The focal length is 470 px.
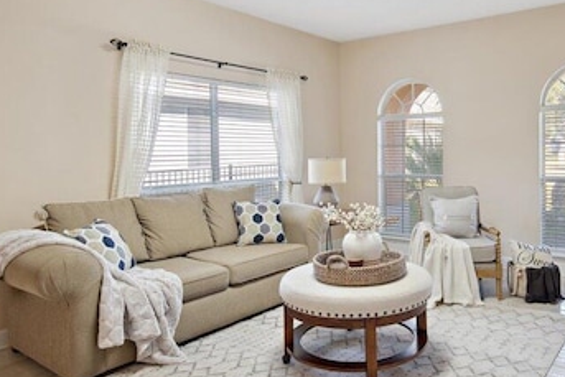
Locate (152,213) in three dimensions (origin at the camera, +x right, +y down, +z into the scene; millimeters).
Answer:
(-969, 185, 3944)

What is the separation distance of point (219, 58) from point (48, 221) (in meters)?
2.14

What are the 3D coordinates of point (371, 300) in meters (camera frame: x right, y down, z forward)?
(0.49, 0.60, 2.50)

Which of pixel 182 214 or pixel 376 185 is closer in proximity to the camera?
pixel 182 214

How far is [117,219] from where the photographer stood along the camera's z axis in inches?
148

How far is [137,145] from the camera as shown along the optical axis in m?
4.14

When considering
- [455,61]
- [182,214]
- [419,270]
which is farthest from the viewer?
[455,61]

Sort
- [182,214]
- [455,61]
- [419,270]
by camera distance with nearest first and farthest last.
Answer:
[419,270] < [182,214] < [455,61]

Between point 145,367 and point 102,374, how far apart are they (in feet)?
0.73

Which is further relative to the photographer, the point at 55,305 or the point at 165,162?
the point at 165,162

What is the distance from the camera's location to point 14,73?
3.59m

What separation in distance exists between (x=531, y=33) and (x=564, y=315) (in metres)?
2.79

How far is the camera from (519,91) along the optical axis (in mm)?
4443

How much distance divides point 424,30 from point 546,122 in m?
1.79

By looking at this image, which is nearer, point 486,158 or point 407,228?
point 486,158

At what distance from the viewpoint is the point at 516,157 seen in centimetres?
451

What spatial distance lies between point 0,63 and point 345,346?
2979 mm

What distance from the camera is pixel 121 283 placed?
3.03 meters

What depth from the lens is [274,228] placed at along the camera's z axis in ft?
14.1

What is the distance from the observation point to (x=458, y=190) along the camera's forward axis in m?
4.42

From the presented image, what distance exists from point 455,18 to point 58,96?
12.5ft

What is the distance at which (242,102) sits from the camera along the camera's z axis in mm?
4994

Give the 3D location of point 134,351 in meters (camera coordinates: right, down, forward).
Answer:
(-0.86, 0.98, 3.12)
